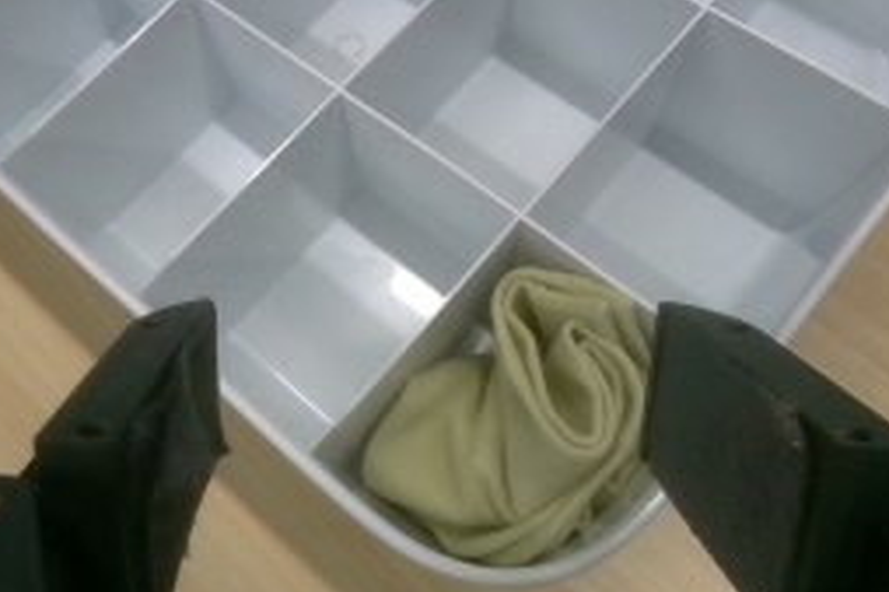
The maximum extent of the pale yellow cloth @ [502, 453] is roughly 7.8 centimetres.
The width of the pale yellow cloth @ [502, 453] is 5.4 centimetres.
